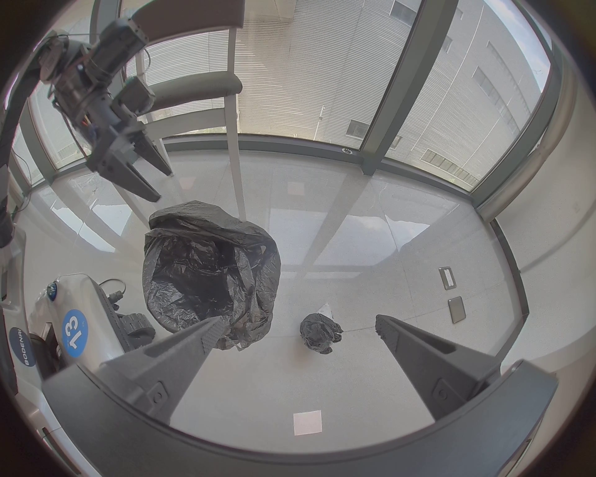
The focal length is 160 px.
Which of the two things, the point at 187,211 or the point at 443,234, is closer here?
the point at 187,211

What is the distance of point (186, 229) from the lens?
0.245 m

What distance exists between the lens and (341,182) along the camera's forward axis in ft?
2.609

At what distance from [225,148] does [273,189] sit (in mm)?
434

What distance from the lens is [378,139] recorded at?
0.716 m

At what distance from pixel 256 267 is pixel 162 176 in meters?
0.830

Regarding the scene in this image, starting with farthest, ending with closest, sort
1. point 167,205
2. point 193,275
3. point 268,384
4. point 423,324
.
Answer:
point 167,205 → point 423,324 → point 268,384 → point 193,275

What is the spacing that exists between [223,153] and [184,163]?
22.1cm

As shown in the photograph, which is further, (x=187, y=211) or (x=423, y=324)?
(x=423, y=324)

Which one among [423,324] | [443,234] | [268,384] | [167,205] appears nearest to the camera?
[268,384]

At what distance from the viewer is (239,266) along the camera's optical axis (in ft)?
0.779

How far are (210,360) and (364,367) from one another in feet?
1.470

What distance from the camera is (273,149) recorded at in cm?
82.5

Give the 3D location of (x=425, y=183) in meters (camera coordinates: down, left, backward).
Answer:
(-0.427, -1.007, -1.003)

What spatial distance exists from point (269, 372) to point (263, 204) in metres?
0.576

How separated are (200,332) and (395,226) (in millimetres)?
828

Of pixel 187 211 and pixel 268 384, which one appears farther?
pixel 268 384

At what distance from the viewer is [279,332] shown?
0.413 meters

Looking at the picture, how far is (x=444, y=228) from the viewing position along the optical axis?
78.0 cm

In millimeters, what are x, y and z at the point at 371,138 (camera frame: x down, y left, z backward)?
(-570, -426, -769)

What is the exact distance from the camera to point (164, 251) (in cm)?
25.8

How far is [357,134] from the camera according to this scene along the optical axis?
819 millimetres

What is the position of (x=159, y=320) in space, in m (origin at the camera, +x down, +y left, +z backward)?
(0.126, 0.212, -0.184)
